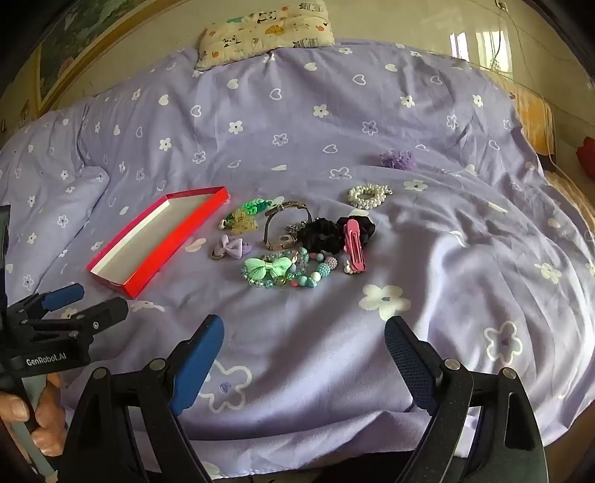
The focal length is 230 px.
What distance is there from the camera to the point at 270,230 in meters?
0.319

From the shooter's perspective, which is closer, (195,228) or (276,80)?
(195,228)

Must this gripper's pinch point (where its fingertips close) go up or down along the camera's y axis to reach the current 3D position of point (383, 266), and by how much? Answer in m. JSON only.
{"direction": "up", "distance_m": 0.025}

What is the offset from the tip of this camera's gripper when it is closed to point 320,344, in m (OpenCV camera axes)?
(0.012, 0.026, 0.023)

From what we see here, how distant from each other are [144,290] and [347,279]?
0.881 ft

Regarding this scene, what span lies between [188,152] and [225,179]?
217mm

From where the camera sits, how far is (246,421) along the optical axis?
119 mm

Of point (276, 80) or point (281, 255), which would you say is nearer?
point (281, 255)

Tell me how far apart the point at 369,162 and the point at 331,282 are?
351 millimetres

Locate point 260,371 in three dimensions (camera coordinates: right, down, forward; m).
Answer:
(-0.030, 0.083, 0.146)

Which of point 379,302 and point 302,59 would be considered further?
point 302,59

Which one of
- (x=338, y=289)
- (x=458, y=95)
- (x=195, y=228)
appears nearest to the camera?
(x=338, y=289)

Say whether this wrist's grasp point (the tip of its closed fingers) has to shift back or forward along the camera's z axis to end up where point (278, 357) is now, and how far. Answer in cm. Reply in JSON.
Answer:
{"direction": "forward", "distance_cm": 2.6}

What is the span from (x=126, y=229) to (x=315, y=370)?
50.1cm

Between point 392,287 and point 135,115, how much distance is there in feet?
2.862

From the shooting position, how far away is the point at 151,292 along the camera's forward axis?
25.3 centimetres

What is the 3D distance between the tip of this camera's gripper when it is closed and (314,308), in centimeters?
6.3

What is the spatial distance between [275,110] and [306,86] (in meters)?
0.117

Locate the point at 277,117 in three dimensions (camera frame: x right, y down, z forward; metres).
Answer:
(-0.069, -0.388, 0.563)

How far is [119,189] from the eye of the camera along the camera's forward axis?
59.4cm

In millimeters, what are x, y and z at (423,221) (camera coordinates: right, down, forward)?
(157, -43, 266)

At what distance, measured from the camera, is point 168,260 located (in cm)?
30.6

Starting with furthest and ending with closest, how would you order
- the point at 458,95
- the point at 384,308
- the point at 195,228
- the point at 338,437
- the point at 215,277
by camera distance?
the point at 458,95 → the point at 195,228 → the point at 215,277 → the point at 384,308 → the point at 338,437

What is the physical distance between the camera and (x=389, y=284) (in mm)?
192

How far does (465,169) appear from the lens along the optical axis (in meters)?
0.436

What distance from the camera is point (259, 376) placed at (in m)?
0.144

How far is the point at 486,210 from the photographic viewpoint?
26.4cm
